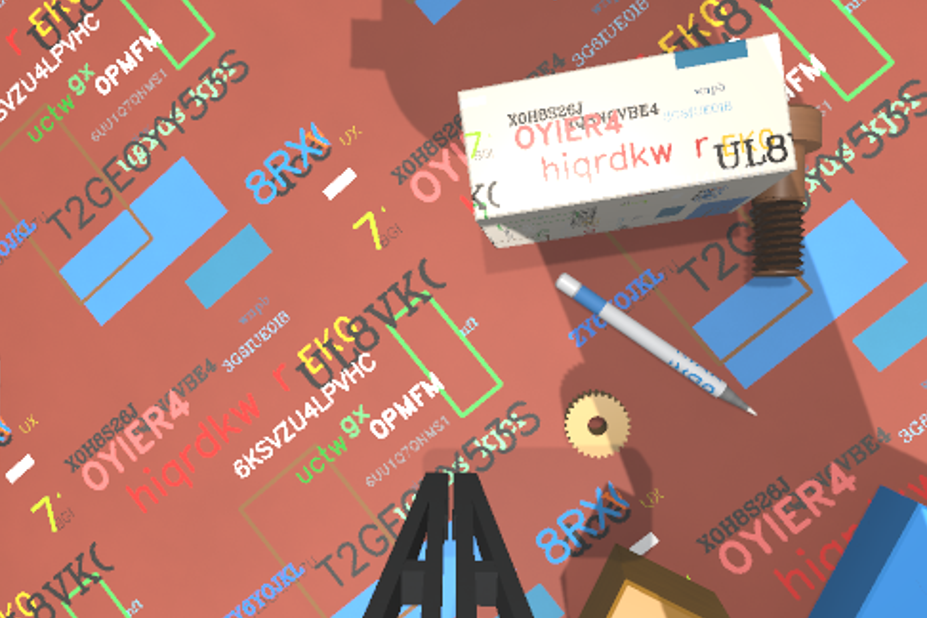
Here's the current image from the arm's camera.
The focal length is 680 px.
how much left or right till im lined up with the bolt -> Right: 127 mm
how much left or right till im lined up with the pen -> Right: 81 mm
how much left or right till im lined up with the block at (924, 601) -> Right: 172 mm
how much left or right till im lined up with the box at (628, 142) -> Right: 55 mm
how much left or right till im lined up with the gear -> Right: 59 mm
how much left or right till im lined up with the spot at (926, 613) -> Right: 172 mm
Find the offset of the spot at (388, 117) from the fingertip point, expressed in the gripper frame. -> Left: 30 mm, then up: 62 mm, then forward: 206 mm
